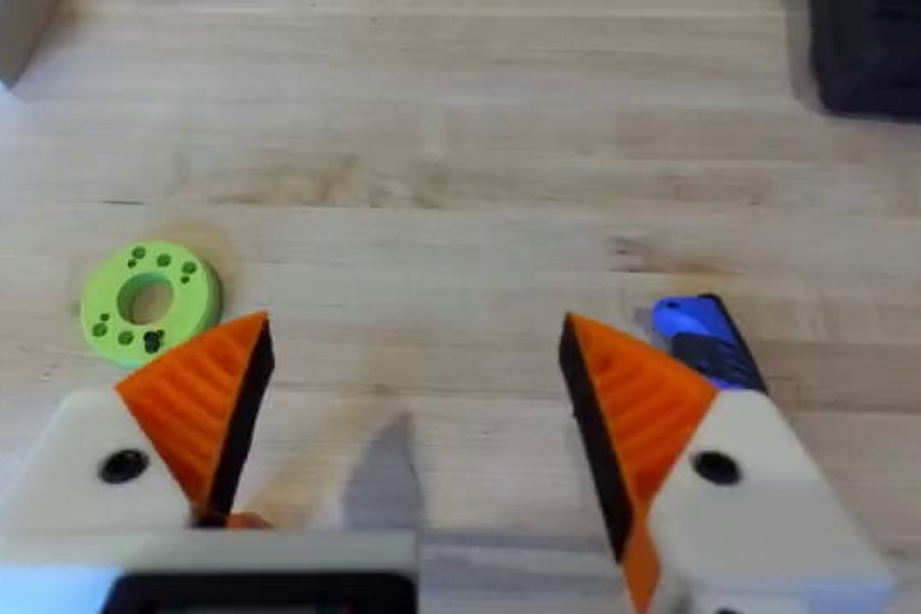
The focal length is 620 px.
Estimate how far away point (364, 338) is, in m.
0.422
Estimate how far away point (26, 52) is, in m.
0.519
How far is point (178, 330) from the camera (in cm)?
40.8
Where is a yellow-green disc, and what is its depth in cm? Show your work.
Position in the image: (152, 263)
Edge pixels: (84, 332), (207, 265)
Apparent size = √((207 − 84)² + (332 − 265)²) = 140 px
Physical size ≈ 9.0 cm
Distance from the camera = focal length × physical size ÷ apparent size = 620 × 9.0 ÷ 140 = 39.9 cm
